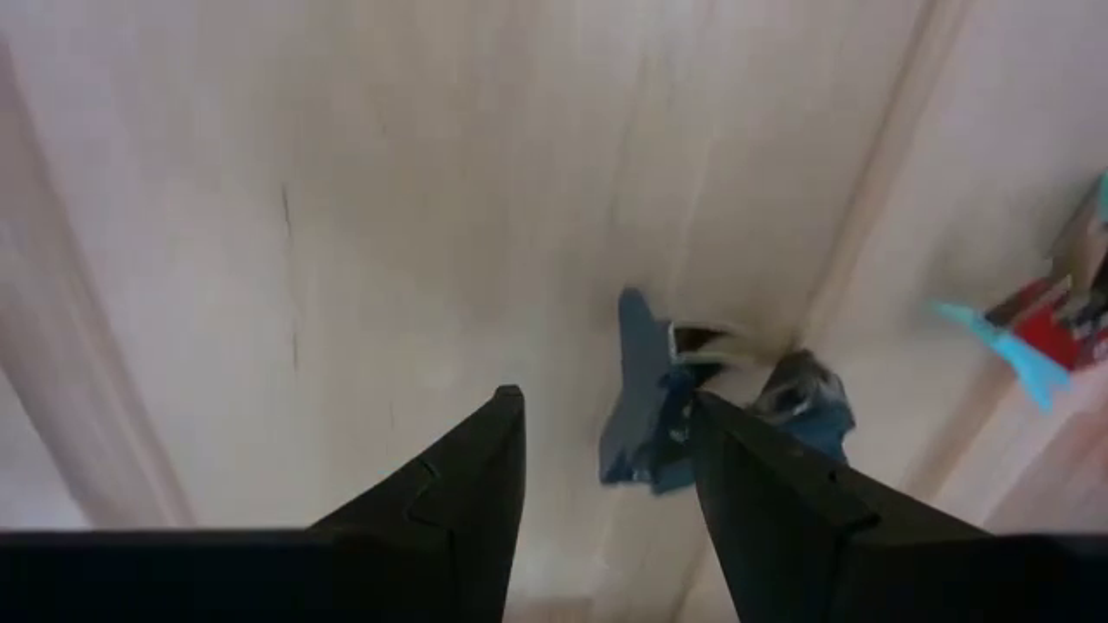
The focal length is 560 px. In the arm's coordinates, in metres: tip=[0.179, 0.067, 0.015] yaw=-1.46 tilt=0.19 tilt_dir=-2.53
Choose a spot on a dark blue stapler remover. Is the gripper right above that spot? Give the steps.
Dark blue stapler remover: at (644, 412)
Spot straight below the gripper: (596, 363)
Error right in the image ~ 0.009 m
Error up in the image ~ -0.007 m
Image right, in the arm's axes = (cos(yaw), sin(yaw)) = (cos(-1.46), sin(-1.46)) = (0.111, -0.994)
Image up, in the arm's axes = (-sin(yaw), cos(yaw)) = (0.994, 0.111)
Move = error right * image right + error up * image up = 0.009 * (0.111, -0.994) + (-0.007) * (0.994, 0.111) = (-0.006, -0.010) m
New position = tip + move = (0.179, 0.067) + (-0.006, -0.010) = (0.173, 0.057) m
Distance to move = sqrt((-0.006)**2 + (-0.010)**2) = 0.012 m
Lined up (within 0.02 m)? 0.012 < 0.02, so yes
